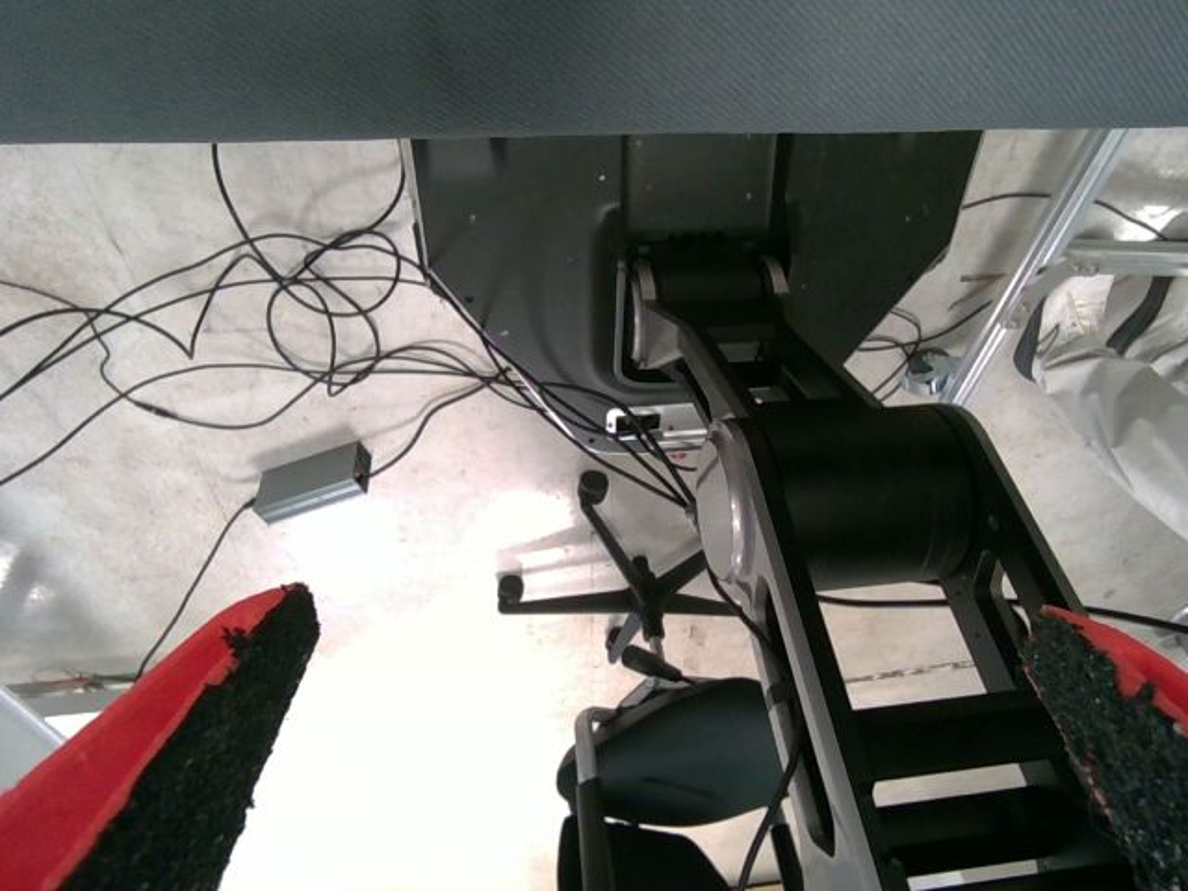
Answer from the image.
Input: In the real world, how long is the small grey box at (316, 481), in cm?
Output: 22.0
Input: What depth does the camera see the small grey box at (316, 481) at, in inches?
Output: 51.5
